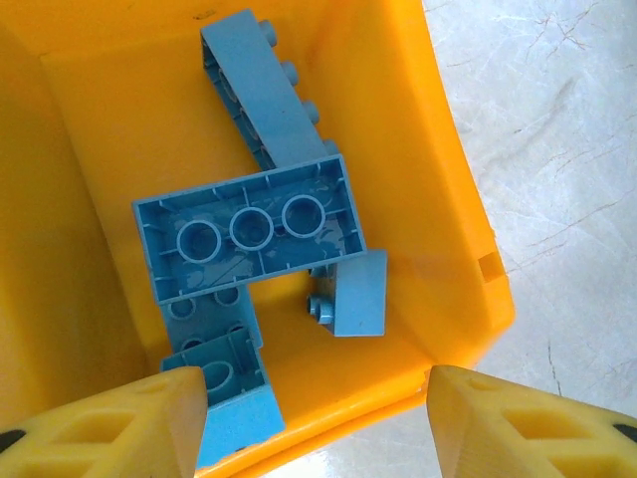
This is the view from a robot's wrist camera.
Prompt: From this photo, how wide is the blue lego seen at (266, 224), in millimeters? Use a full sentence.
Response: To grasp the blue lego seen at (266, 224), the gripper must open about 30 millimeters.

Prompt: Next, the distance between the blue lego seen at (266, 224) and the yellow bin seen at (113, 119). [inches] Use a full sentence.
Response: Measured in 3D, the distance from the blue lego seen at (266, 224) to the yellow bin seen at (113, 119) is 3.4 inches.

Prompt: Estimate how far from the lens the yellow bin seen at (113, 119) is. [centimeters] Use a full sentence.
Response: The range from the camera to the yellow bin seen at (113, 119) is 15.3 centimeters.

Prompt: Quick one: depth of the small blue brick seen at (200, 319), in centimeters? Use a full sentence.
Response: The small blue brick seen at (200, 319) appears at a camera distance of 12.7 centimeters.

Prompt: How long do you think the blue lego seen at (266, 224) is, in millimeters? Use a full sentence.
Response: Along its longest axis, the blue lego seen at (266, 224) measures 61 millimeters.

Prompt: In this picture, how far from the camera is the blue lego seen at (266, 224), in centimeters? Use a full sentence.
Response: The estimated depth of the blue lego seen at (266, 224) from the camera is 11.4 centimeters.

